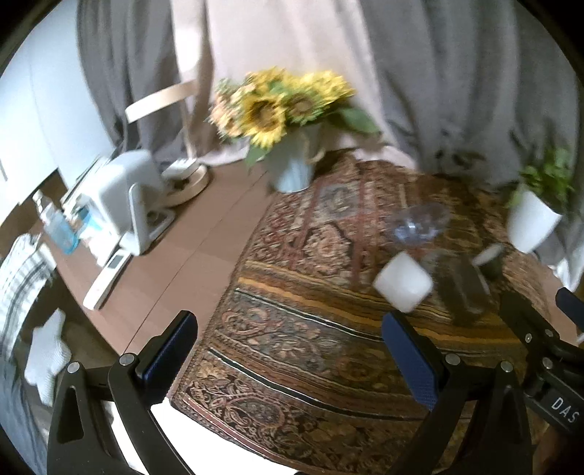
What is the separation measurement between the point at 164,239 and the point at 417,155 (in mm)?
643

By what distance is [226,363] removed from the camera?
25.6cm

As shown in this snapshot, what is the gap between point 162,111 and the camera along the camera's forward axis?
0.567m

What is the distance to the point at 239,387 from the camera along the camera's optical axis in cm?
23.4

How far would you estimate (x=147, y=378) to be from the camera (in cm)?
5.8

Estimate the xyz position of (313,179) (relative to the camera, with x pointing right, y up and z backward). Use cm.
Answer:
(5.9, 16.9, -53.3)

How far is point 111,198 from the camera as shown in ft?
0.981

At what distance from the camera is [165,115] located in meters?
0.584

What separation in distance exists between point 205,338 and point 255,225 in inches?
9.25

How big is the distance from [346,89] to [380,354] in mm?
456

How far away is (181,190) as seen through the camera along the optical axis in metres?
0.499

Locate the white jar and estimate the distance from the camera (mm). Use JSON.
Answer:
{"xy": [403, 281], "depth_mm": 258}

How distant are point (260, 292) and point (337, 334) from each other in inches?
5.07

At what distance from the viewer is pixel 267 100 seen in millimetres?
294

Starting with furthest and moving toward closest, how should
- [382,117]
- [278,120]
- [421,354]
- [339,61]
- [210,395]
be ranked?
[382,117], [339,61], [278,120], [210,395], [421,354]

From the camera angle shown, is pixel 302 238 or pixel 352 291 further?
pixel 302 238

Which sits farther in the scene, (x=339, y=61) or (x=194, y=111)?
(x=194, y=111)

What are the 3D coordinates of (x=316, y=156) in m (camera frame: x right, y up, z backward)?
(0.056, 0.190, -0.439)
